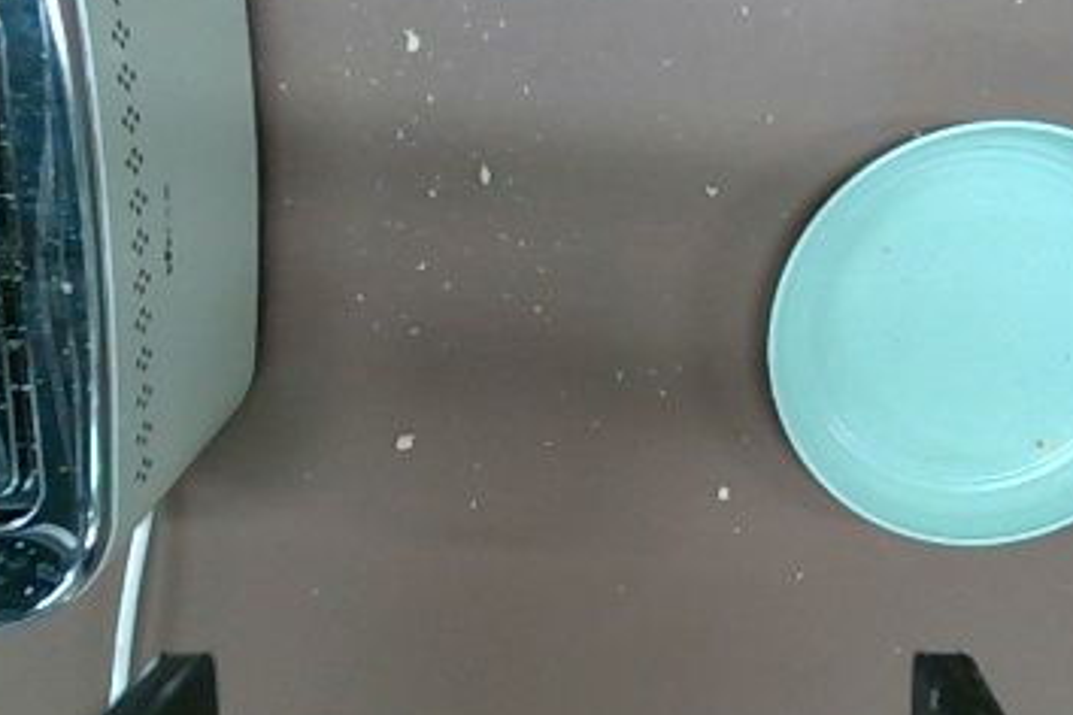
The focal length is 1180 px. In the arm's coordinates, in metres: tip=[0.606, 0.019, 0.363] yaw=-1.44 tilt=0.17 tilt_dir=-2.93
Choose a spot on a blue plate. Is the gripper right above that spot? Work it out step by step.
Blue plate: pixel (992, 310)
Going straight down, the gripper lands at: (609, 164)
Offset right in the picture ~ 0.174 m
Offset up in the picture ~ -0.070 m
Picture right, in the arm's axes = (cos(yaw), sin(yaw)) = (cos(-1.44), sin(-1.44)) = (0.130, -0.991)
Picture up, in the arm's axes = (-sin(yaw), cos(yaw)) = (0.991, 0.130)
Move = offset right * picture right + offset up * picture up = 0.174 * (0.130, -0.991) + (-0.070) * (0.991, 0.130) = (-0.047, -0.182) m
Goal = tip + move = (0.606, 0.019) + (-0.047, -0.182) = (0.559, -0.163) m
Length of the move = sqrt((-0.047)**2 + (-0.182)**2) = 0.188 m
Lined up (within 0.02 m)? 0.188 >= 0.02, so no
